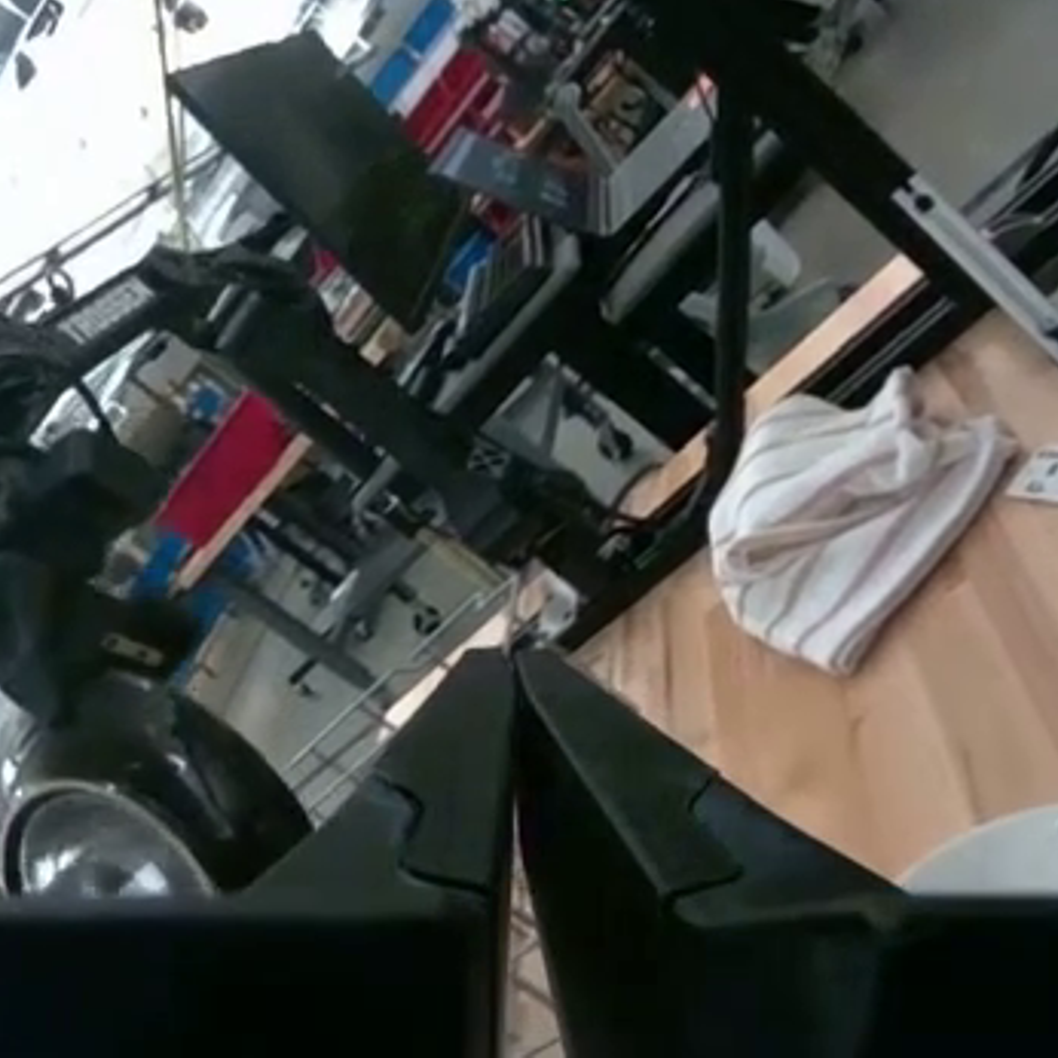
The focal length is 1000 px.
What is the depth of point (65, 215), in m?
4.666
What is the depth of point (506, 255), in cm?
139.8
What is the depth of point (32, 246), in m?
4.634
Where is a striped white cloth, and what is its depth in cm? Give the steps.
Location: (857, 490)
Edges: (743, 624), (916, 403)
Size in the image = sqrt((916 - 743)^2 + (624 - 403)^2) = 281 px
Real size: about 16.8 cm
Distance from the camera = focal length * real size / size in the image = 1000 * 16.8 / 281 = 59.8 cm
